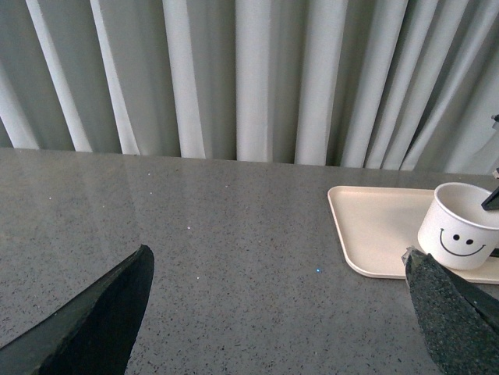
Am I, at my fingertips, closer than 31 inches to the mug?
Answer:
Yes.
